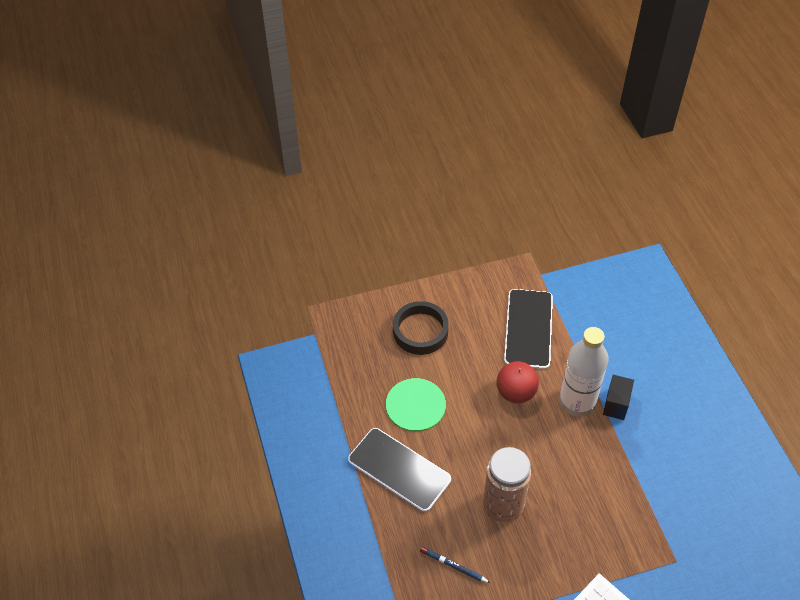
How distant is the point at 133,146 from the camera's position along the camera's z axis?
10.585 feet

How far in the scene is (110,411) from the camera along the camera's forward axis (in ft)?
8.78

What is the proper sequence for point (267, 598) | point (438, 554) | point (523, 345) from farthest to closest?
point (267, 598) → point (523, 345) → point (438, 554)

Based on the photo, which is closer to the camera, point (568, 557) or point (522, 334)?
point (568, 557)

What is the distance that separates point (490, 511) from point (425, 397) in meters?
0.23

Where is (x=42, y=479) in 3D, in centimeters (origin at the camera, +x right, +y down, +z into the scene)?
(-87.1, 43.8, 256.3)

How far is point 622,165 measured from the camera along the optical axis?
124.60 inches

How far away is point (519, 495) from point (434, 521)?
0.494 ft

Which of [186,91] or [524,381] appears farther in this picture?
[186,91]

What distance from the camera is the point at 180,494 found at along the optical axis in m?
2.54

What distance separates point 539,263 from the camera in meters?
2.95

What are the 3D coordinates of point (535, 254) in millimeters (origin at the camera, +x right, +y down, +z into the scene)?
(382, -128, 2965)

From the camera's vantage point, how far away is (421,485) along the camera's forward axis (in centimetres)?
162.0

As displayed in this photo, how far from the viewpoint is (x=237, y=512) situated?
2.51m

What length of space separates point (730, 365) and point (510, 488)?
0.50 meters

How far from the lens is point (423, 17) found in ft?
11.73

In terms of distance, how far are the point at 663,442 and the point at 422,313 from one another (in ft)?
1.50
